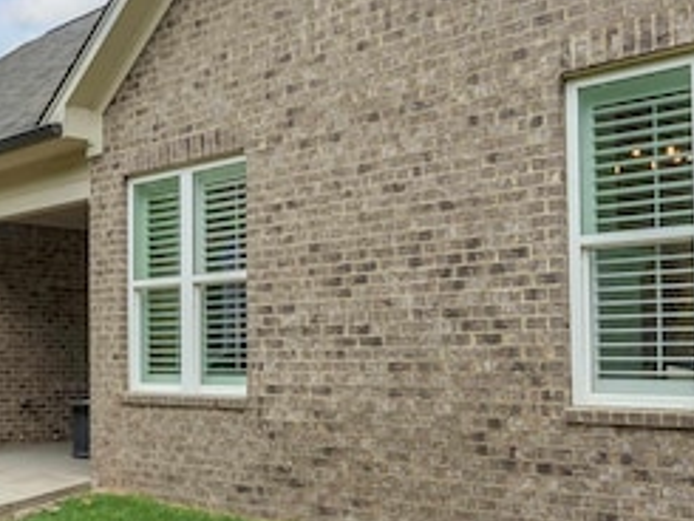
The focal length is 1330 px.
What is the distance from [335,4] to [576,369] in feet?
10.5

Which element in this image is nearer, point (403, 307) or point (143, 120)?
point (403, 307)

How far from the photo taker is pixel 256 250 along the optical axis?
1025 centimetres

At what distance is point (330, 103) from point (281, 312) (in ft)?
5.30

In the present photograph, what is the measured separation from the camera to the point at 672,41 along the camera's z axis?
7.64 m

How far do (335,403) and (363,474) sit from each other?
534 mm

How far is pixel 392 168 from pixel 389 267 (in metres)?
0.68

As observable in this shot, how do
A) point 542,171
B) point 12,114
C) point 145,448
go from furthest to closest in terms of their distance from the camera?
point 12,114 > point 145,448 > point 542,171

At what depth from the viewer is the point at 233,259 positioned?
10.7 metres

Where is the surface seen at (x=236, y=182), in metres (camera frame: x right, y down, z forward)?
(-0.89, -0.62, 10.69)

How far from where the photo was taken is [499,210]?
854cm

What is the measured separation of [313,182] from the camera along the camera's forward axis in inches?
385

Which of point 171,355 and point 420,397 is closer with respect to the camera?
point 420,397

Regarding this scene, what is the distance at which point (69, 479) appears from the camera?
39.1 feet

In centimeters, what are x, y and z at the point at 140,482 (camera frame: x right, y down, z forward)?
(-174, 187, 1127)

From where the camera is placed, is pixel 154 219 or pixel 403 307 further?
pixel 154 219

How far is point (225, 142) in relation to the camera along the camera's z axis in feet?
34.5

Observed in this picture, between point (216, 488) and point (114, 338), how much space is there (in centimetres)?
181

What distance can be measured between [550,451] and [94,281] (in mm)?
5007

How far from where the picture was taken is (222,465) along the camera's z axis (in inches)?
415

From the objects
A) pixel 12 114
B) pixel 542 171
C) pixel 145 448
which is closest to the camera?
pixel 542 171

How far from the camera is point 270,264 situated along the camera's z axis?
33.3 ft

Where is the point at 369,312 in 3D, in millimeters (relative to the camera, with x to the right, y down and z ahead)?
(144, 356, 9381)
